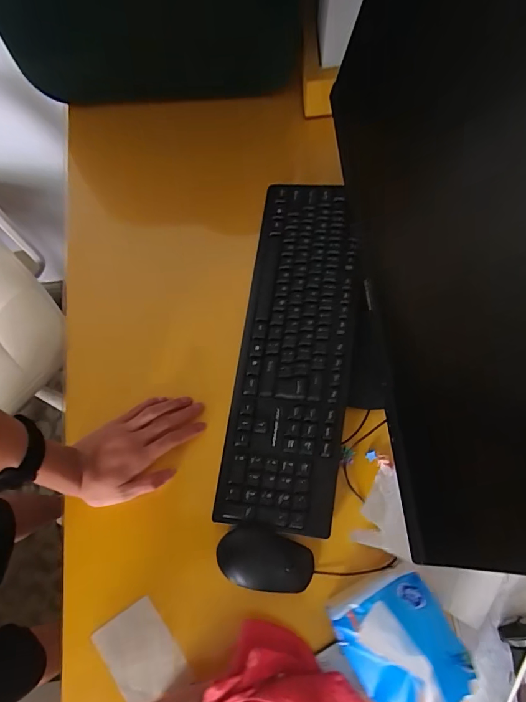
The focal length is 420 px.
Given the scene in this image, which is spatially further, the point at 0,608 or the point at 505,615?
the point at 0,608

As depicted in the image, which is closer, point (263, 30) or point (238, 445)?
point (238, 445)

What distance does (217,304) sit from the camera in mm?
1099

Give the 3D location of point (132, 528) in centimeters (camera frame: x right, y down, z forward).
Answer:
(-35.6, 50.7, 108.9)

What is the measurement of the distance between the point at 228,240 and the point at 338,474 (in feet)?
2.090

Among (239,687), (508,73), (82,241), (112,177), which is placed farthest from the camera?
(82,241)

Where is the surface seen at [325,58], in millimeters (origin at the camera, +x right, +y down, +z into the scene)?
(82, -344, 607)

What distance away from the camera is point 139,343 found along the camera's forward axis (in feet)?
3.812

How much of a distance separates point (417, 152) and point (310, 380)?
54.7 centimetres

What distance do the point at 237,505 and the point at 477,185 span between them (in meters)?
0.812

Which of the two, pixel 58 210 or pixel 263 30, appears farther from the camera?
pixel 58 210

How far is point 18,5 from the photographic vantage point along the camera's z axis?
25.14 inches

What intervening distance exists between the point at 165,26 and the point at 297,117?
0.345m

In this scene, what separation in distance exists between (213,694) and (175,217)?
0.830 m

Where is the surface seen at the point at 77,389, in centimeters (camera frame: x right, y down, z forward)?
(-51.9, 13.6, 120.4)

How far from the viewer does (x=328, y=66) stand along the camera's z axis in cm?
61.5

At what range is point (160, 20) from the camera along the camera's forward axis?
2.796 feet

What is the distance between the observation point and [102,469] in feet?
1.475

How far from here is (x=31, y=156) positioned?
3.340 ft

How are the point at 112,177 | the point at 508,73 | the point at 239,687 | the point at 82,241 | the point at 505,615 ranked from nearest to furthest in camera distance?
the point at 239,687 < the point at 505,615 < the point at 508,73 < the point at 112,177 < the point at 82,241

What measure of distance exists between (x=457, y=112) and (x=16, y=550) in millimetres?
1454

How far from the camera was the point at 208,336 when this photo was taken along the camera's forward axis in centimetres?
115.3

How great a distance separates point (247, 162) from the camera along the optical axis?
2.567 feet
